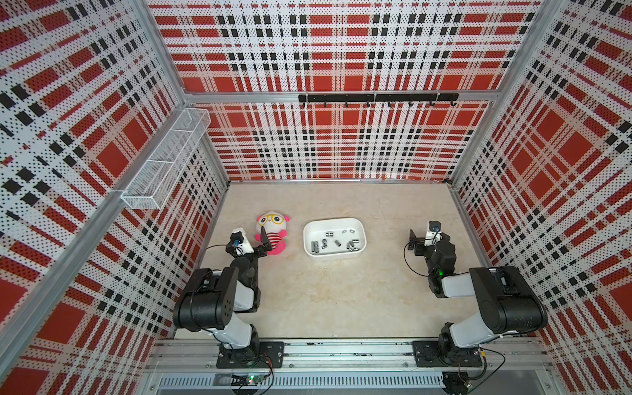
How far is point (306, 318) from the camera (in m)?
0.823
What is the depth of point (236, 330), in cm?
57.5
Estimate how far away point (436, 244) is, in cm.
73.9
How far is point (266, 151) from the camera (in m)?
1.152
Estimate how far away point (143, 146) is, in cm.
73.1
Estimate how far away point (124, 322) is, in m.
0.659
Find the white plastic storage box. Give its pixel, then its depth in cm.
(323, 237), 101.7 cm
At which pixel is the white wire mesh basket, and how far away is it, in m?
(150, 189), 0.694 m
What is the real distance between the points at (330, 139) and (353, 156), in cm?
14.9
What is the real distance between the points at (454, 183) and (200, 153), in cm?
123.7
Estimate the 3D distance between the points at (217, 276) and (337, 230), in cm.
57.8
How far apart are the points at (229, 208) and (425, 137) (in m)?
0.969
